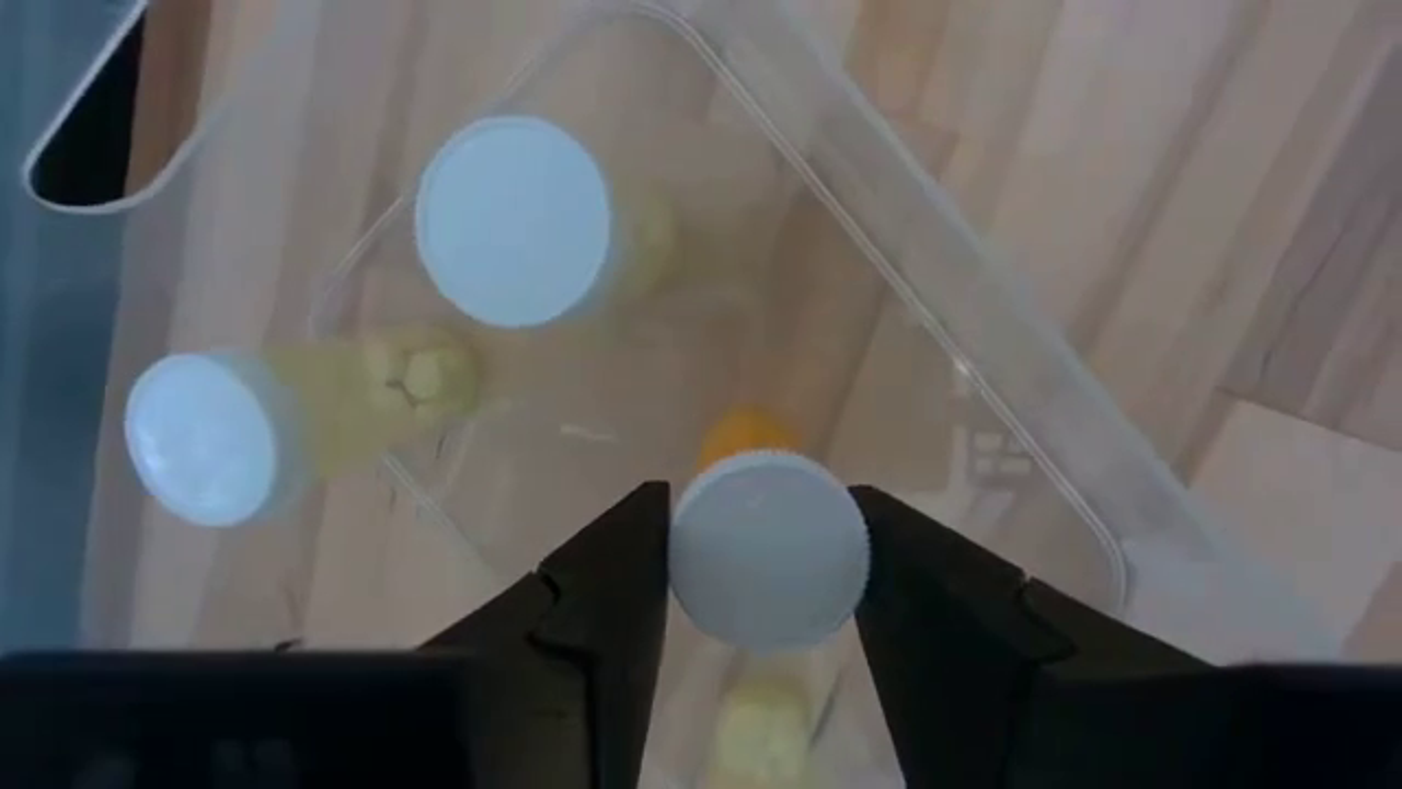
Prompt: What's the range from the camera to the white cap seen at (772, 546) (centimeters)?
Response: About 8.8 cm.

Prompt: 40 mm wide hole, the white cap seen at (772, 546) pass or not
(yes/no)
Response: Yes.

